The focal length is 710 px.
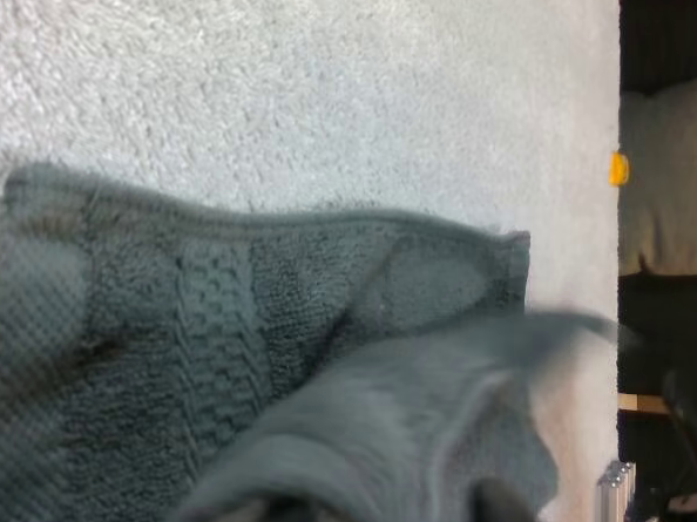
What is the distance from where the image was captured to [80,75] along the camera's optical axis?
143mm

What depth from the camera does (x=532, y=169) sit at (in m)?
0.393

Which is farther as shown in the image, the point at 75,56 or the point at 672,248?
the point at 672,248

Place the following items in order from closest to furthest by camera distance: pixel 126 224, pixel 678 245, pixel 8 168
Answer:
1. pixel 8 168
2. pixel 126 224
3. pixel 678 245

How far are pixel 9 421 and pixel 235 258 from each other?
6.7 cm

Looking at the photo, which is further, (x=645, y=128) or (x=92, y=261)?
(x=645, y=128)

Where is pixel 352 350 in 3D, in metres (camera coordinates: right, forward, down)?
(0.001, 0.228, 0.029)

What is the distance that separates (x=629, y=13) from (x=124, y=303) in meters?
1.188

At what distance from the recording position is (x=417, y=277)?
269 millimetres

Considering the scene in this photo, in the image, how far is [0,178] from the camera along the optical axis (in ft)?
0.423

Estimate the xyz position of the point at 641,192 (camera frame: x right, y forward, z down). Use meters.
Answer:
(0.464, 1.134, -0.108)

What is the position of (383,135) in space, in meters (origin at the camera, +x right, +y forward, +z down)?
(0.012, 0.247, -0.043)

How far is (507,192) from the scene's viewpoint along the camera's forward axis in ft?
1.177

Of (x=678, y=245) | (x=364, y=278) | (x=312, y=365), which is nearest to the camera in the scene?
(x=312, y=365)

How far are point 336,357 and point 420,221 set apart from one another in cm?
7.4

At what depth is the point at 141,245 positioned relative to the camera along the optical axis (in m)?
0.157

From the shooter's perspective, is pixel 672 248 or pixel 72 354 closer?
pixel 72 354

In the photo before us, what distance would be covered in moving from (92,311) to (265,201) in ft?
0.203

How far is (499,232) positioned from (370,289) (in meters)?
0.131

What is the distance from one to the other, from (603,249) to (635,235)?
2.049 feet

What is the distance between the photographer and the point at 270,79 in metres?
0.194

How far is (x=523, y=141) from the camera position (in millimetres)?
379

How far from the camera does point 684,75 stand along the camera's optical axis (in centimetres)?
112.7
